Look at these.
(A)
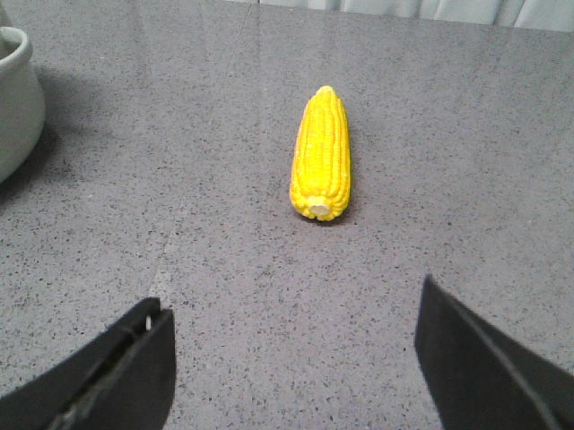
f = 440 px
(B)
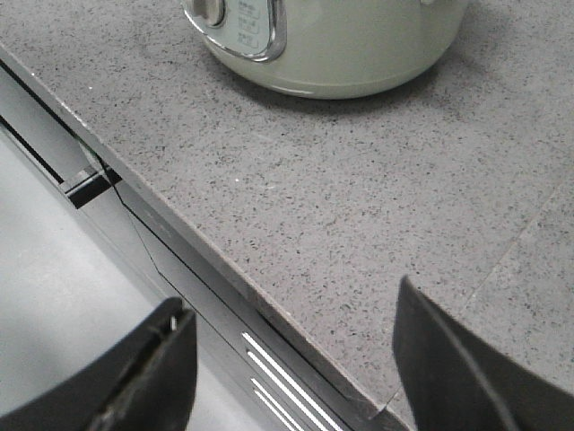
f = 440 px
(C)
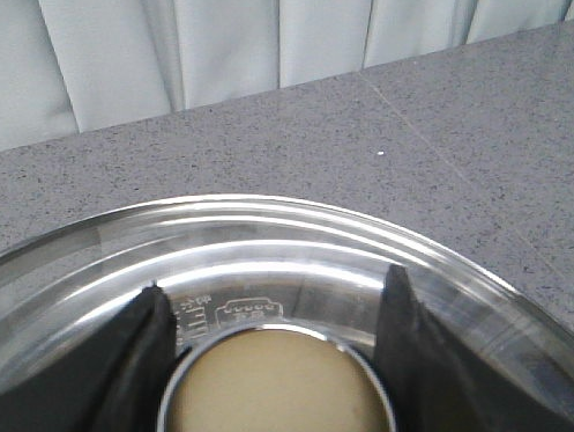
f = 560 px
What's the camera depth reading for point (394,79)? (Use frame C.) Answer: Approx. 0.56 meters
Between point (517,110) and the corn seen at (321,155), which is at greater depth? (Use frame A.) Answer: Point (517,110)
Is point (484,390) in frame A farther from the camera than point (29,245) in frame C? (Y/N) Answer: N
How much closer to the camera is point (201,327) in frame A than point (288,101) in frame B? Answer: 0.07 meters
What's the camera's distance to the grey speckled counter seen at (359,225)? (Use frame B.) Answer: Approx. 0.32 meters
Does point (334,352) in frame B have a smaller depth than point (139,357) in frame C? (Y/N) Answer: N
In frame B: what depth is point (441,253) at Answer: Approx. 0.30 meters
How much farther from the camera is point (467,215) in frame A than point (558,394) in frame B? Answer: 0.33 meters
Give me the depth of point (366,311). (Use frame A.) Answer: Approx. 0.33 meters
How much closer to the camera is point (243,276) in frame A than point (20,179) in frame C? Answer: 0.11 meters
